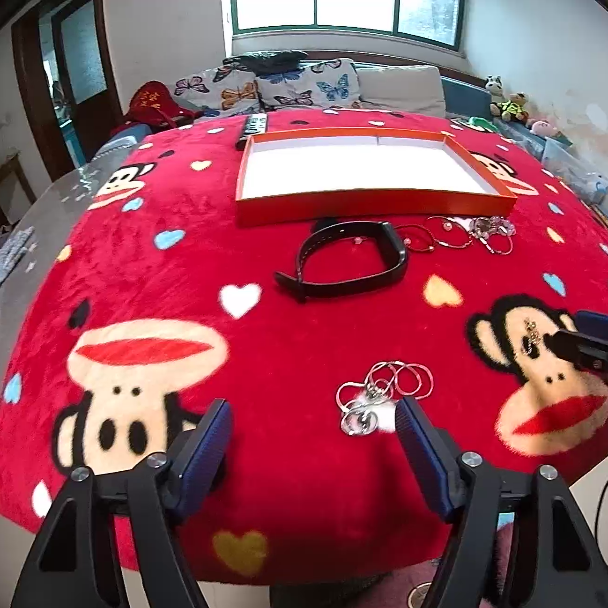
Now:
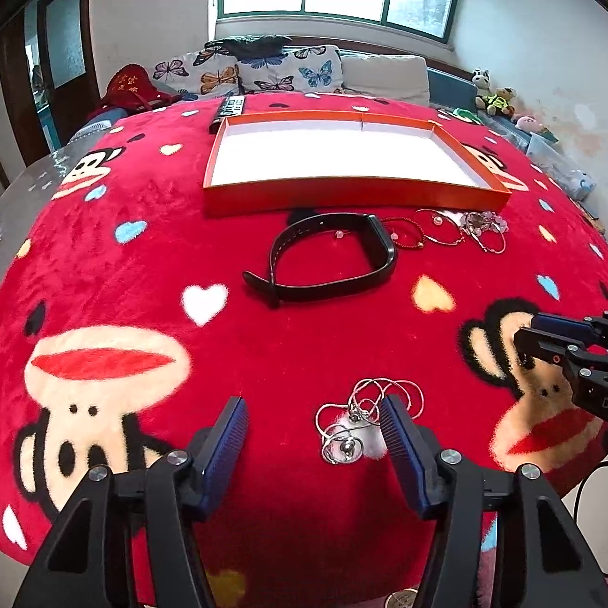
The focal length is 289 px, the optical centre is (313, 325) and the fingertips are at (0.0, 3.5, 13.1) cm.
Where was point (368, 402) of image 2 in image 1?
[383, 382]
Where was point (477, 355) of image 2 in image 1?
[483, 344]
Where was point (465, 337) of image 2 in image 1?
[472, 328]
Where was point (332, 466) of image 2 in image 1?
[350, 437]
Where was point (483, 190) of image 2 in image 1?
[490, 196]
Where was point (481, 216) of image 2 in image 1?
[488, 220]
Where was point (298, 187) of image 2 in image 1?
[320, 199]
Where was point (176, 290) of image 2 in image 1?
[214, 289]
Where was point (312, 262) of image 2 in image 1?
[334, 263]
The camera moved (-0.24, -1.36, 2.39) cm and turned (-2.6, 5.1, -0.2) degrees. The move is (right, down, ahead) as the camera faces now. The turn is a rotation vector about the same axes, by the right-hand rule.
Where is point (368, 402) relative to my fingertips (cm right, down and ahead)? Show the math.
In image 1: (383, 382)
Lens distortion: small
Corrected for the turn = (383, 382) rotated by (2.6, -5.1, 0.2) degrees = (356, 368)
Shift in y = 368 - 402 = -34 px
Pixels from centre = 368 - 325 = 43 px
Depth = (focal length * move down - pixels from centre * move ahead) / shift = (289 * (-1.36) - 43 * 2.39) / (-34) = (-393.04 - 102.77) / (-34) = -495.81 / (-34) = 14.6 cm
Right of the camera ≈ 2.9 cm
Down from the camera ≈ 4.0 cm
From the fingertips = (right, down, depth) - fingertips = (2.9, 4.0, 14.6) - (0.0, 3.5, 13.1) = (2.9, 0.5, 1.5) cm
Between the fingers? maybe
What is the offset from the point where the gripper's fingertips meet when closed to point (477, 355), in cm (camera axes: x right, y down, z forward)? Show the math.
In image 1: (483, 344)
Lens distortion: too large to triangulate
Depth ≈ 16.2 cm
Right of the camera ≈ 10.4 cm
Down from the camera ≈ 1.9 cm
From the fingertips = (right, down, depth) - fingertips = (10.4, 1.9, 16.2) - (0.0, 3.5, 13.1) = (10.4, -1.6, 3.1) cm
Between the fingers? no
